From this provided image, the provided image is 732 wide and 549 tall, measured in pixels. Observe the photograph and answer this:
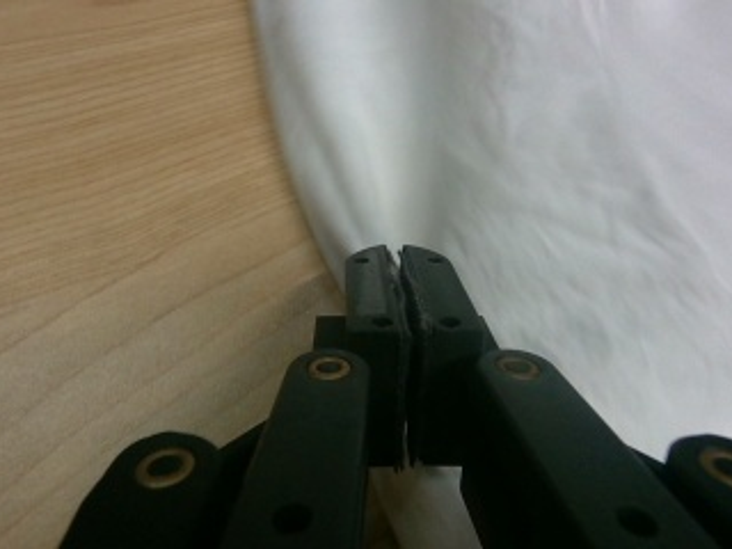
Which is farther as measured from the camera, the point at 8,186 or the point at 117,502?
the point at 8,186

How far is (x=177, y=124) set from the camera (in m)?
0.14

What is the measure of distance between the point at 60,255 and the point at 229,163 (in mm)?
50

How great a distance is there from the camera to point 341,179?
129mm

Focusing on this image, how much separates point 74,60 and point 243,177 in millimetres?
60

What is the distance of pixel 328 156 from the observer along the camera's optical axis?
0.13 meters

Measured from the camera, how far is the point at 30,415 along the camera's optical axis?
101 millimetres

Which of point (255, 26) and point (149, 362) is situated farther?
point (255, 26)

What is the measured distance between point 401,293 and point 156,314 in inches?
2.42

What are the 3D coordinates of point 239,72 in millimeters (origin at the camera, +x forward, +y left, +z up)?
(150, 39, 62)

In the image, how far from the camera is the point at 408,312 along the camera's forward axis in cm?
8.7

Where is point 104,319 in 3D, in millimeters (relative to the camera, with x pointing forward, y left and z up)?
(113, 61, -10)

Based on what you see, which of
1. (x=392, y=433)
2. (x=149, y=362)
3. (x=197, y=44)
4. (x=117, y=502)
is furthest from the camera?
(x=197, y=44)

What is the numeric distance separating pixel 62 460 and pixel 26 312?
0.03 metres

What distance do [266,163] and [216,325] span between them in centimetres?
4.7

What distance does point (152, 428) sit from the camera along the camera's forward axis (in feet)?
0.35

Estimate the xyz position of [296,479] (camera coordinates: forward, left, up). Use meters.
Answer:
(0.053, 0.007, -0.022)

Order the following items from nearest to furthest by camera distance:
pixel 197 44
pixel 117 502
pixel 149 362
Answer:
pixel 117 502 → pixel 149 362 → pixel 197 44

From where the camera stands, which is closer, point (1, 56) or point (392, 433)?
point (392, 433)

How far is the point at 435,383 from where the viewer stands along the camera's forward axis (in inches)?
3.08

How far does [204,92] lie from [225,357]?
0.266 ft

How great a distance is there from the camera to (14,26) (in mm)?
140

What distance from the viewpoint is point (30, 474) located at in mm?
97
